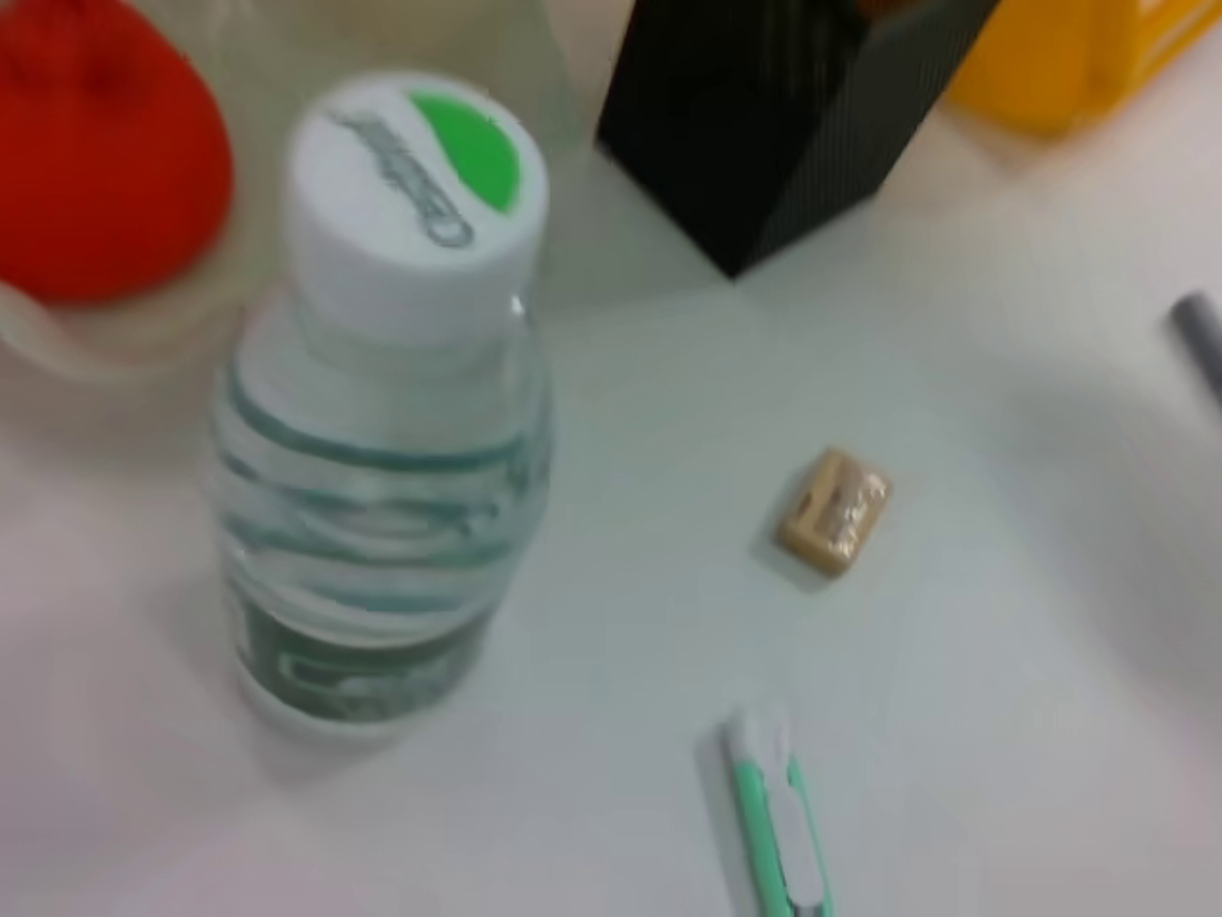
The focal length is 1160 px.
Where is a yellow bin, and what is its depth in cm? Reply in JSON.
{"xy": [1051, 65], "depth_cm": 39.3}
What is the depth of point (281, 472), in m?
0.175
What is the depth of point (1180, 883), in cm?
30.7
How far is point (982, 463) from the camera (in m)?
0.358
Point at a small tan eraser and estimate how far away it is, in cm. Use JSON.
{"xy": [825, 530], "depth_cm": 32.4}
